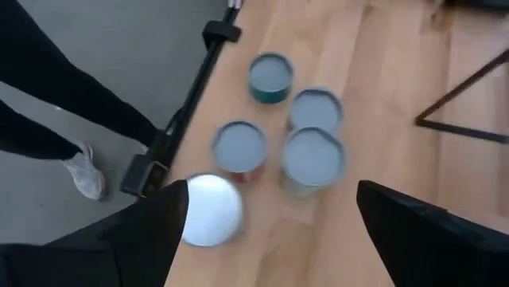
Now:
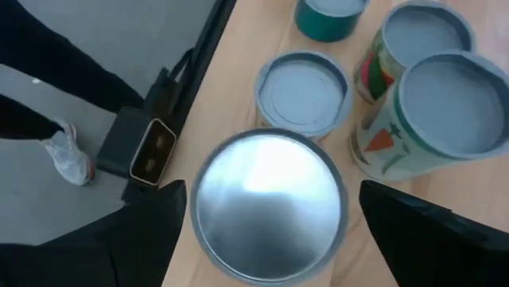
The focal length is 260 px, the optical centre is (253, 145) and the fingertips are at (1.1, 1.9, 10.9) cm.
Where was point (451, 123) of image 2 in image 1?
[312, 166]
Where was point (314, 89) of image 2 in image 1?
[247, 143]
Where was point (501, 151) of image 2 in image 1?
[335, 180]
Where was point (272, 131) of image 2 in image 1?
[211, 174]
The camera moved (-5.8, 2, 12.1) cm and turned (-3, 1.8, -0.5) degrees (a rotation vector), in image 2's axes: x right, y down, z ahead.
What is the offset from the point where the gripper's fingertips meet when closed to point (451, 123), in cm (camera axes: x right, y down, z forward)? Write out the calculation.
In image 1: (312, 166)
Lens distortion: small
Corrected for the turn = (312, 166) rotated by (3, -1.8, 0.5) degrees = (303, 153)
Parallax in x = 303 - 451 = -148 px
Pixels from centre = 303 - 253 = 50 px
Depth = (focal length × move right - pixels from centre × move ahead) / parallax = (260 × (-5.8) - 50 × 12.1) / (-148) = (-1508 - 605) / (-148) = -2113 / (-148) = 14.3 cm
Right of the camera ≈ 11.1 cm
Down from the camera ≈ -1.2 cm
Offset = (right, down, depth) - fingertips = (11.1, -1.2, 14.3) - (1.1, 1.9, 10.9) = (10.0, -3.1, 3.4) cm
Between the fingers? no
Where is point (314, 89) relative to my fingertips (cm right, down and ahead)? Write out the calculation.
In image 1: (247, 143)
Lens distortion: small
Corrected for the turn = (247, 143) rotated by (3, -1.8, 0.5) degrees = (239, 129)
Parallax in x = 239 - 314 = -75 px
Pixels from centre = 239 - 253 = -14 px
Depth = (focal length × move right - pixels from centre × move ahead) / parallax = (260 × (-5.8) - (-14) × 12.1) / (-75) = (-1508 - (-169.4)) / (-75) = -1338.6 / (-75) = 17.8 cm
Right of the camera = (x - centre x) × depth / focal length = (314 - 253) × 17.8 / 260 = 4.2 cm
Down from the camera = (y - centre y) × depth / focal length = (89 - 145) × 17.8 / 260 = -3.8 cm
Offset = (right, down, depth) - fingertips = (4.2, -3.8, 17.8) - (1.1, 1.9, 10.9) = (3.1, -5.7, 6.9) cm
Between the fingers? no
